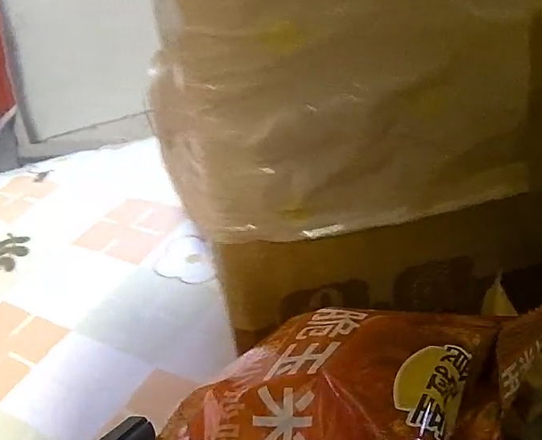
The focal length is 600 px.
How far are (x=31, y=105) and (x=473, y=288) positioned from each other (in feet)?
5.064

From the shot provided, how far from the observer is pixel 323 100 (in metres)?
0.166

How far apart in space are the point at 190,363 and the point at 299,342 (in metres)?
0.120

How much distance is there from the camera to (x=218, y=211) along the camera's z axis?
189 millimetres

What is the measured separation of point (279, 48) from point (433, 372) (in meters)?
0.091

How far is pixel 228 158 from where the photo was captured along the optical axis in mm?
175

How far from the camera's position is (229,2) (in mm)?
147

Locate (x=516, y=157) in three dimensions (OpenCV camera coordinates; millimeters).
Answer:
(82, -23, 191)

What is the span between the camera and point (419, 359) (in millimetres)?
123

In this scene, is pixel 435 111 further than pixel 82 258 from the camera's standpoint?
No

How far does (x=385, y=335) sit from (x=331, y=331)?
13 mm

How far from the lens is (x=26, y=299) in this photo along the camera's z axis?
28.6cm

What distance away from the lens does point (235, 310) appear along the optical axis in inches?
8.51

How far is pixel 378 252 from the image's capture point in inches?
8.05

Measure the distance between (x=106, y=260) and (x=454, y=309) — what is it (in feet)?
0.581

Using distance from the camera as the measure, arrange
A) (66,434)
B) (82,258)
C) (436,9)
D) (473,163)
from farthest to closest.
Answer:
(82,258), (66,434), (473,163), (436,9)

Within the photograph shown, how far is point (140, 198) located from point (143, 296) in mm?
90

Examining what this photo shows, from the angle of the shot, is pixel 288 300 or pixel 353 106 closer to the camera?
pixel 353 106

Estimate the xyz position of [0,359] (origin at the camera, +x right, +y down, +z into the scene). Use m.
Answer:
(-0.126, 0.061, 0.253)

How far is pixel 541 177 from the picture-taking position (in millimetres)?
199

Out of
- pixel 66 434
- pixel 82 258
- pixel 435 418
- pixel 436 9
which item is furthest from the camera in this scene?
pixel 82 258

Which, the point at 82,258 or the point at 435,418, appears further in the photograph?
the point at 82,258

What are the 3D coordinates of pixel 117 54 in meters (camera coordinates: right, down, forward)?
(-0.417, -0.454, 1.552)
